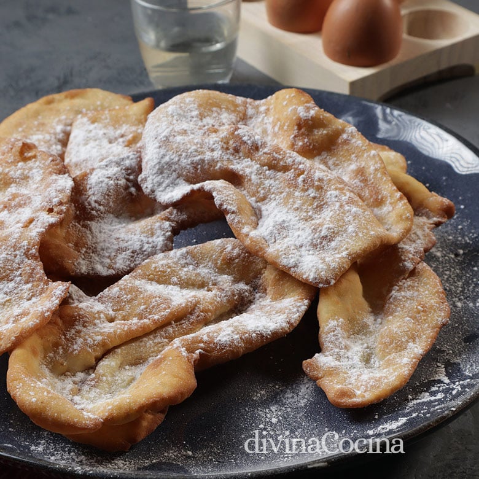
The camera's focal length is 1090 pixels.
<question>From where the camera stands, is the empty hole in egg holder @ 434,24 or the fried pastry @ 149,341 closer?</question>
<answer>The fried pastry</answer>
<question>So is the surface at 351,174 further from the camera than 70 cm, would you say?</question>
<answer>No</answer>
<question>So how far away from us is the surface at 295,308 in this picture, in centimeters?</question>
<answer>43.8 cm</answer>
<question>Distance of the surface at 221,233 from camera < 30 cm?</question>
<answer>No</answer>
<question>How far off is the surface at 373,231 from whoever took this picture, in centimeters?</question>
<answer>44.6 cm</answer>
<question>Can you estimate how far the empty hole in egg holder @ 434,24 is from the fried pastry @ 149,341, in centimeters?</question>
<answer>34.8 cm</answer>
